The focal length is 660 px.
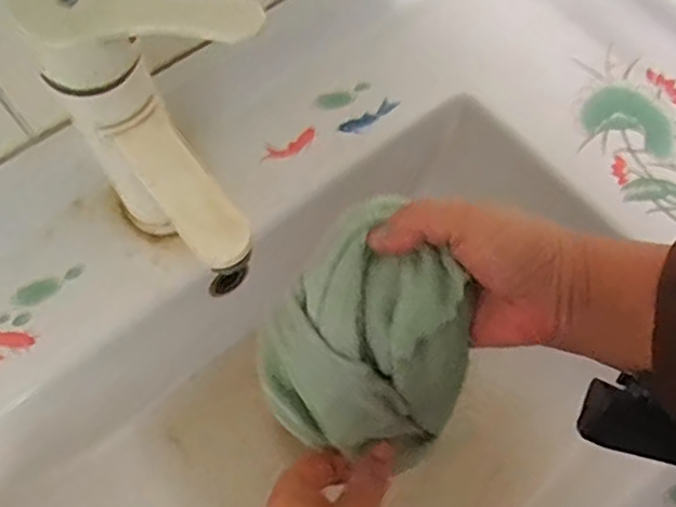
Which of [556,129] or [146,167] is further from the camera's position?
[556,129]

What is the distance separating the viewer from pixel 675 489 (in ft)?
1.201

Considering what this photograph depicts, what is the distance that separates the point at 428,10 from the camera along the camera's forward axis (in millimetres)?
537

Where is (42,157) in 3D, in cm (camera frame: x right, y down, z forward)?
(-18.9, -6.2, 44.8)

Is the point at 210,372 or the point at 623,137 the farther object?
the point at 210,372

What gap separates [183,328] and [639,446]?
1.133ft

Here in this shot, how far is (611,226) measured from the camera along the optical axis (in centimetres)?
46.0

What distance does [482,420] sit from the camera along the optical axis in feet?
1.685

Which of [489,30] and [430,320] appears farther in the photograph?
[489,30]

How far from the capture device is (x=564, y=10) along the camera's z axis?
0.526 m

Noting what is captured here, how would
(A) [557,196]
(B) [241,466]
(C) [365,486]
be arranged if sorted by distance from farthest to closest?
(B) [241,466] > (A) [557,196] > (C) [365,486]

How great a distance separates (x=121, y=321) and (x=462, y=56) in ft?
1.087

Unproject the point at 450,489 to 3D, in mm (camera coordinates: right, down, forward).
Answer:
(89, 186, 513)

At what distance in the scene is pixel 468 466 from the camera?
51.3 centimetres

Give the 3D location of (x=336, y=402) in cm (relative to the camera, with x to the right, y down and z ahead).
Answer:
(-0.1, 8.1, 35.8)

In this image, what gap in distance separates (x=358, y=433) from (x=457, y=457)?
17.4 cm

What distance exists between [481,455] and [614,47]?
1.112 ft

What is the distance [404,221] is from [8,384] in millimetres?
322

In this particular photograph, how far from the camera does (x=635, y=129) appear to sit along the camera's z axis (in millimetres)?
489

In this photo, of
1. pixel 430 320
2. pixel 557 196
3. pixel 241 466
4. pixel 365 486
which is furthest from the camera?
pixel 241 466

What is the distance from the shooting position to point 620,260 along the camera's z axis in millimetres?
305

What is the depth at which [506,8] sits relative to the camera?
539mm

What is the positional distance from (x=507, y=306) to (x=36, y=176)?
1.037ft
